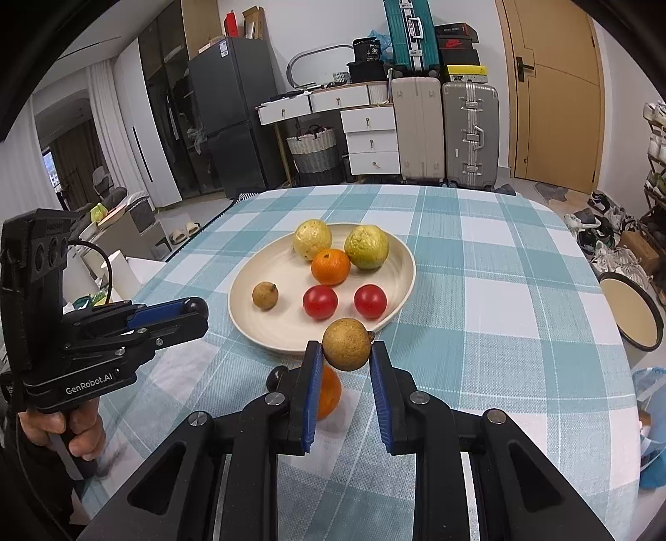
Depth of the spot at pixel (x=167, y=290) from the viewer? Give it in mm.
364 millimeters
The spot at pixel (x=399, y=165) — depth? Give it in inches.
65.8 inches
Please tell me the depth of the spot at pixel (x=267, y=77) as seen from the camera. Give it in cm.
159.6 centimeters
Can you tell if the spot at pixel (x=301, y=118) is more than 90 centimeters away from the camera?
yes
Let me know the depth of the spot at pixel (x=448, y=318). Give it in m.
0.240 meters
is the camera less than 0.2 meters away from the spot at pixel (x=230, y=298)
no
